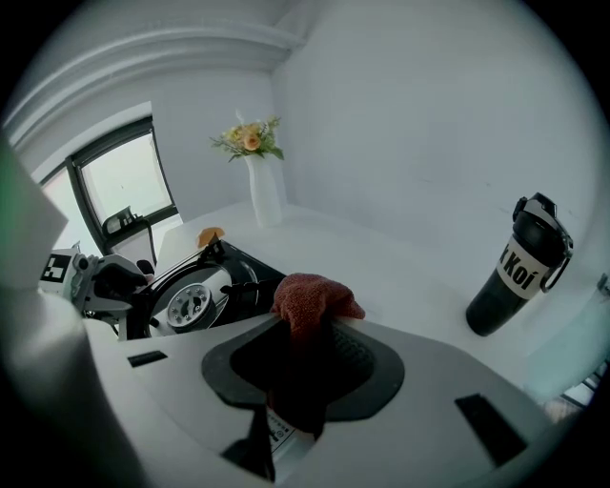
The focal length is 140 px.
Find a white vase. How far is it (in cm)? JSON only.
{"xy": [265, 198], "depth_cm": 44.6}
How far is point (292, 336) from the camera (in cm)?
8.6
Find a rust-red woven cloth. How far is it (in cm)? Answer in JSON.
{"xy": [306, 298], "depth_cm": 9.8}
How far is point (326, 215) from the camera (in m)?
0.523
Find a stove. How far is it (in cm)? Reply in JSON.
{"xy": [193, 287], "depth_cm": 16.6}
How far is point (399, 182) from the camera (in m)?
0.632
